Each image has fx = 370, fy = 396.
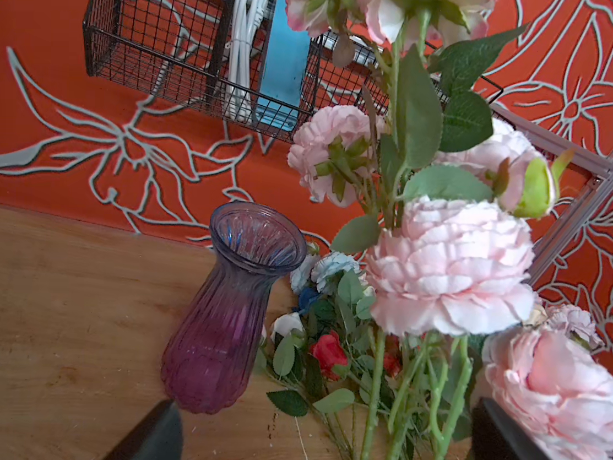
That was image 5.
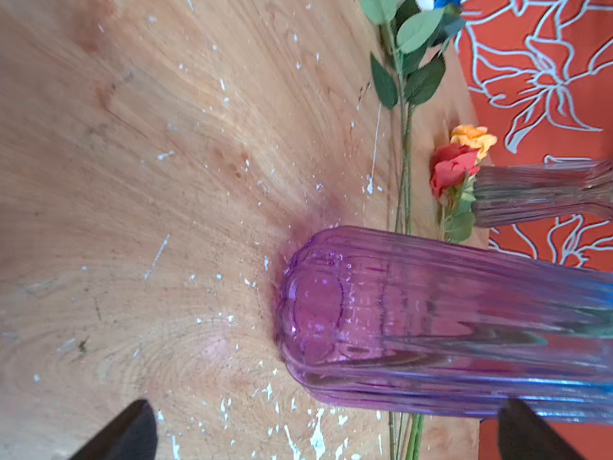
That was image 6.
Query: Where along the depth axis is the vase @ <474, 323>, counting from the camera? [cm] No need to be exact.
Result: 18 centimetres.
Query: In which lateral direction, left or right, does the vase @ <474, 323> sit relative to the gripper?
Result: Right.
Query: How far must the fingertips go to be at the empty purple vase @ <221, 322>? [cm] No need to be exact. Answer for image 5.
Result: 31 centimetres.
